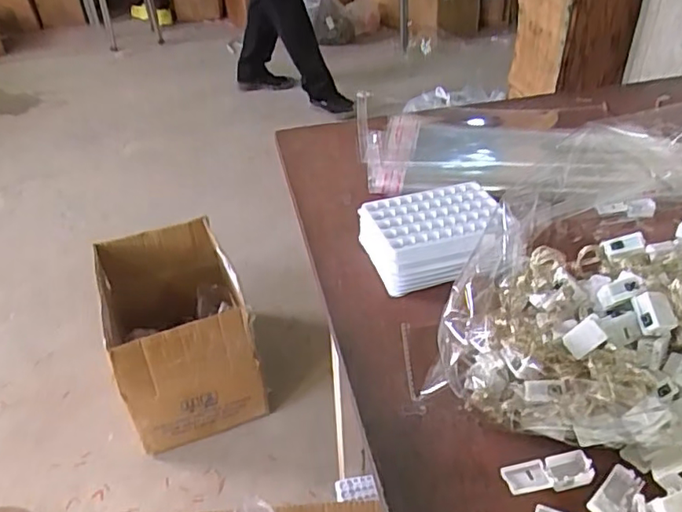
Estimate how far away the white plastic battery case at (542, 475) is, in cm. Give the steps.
Edge pixels: (506, 484), (592, 463)
Actual size ≈ 5.6 cm
Apparent size = √((592 - 506)² + (484 - 463)²) = 89 px
Focal length ≈ 580 px
Depth = focal length · actual size / apparent size = 580 · 5.6 / 89 = 36.5 cm
